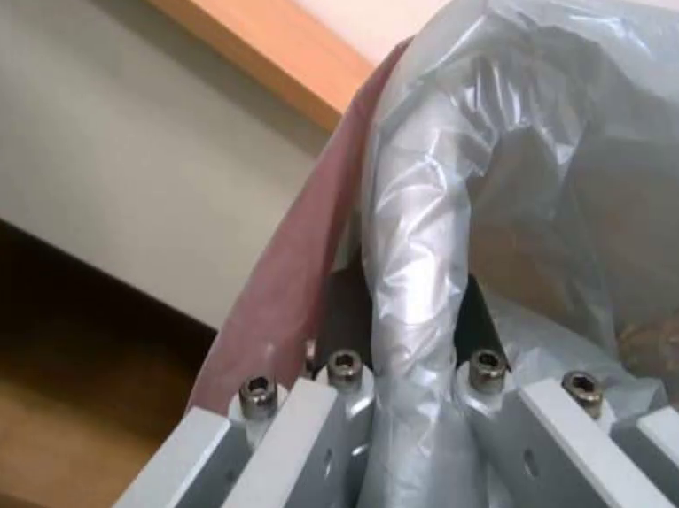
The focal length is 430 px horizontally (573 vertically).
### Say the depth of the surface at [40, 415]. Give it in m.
0.441 meters

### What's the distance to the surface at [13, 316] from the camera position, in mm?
491 millimeters

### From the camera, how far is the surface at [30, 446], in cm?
42.0 centimeters

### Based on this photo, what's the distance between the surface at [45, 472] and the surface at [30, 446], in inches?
1.0 inches

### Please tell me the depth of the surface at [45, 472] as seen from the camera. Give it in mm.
413 millimeters

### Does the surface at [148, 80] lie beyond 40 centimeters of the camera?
no

